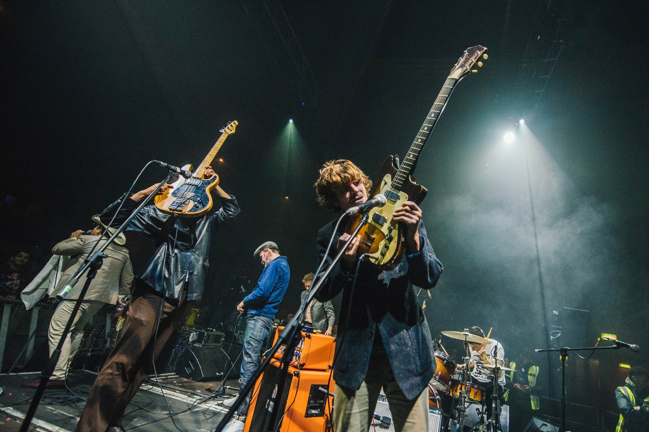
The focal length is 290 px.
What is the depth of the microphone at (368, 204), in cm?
147.4
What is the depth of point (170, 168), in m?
2.510
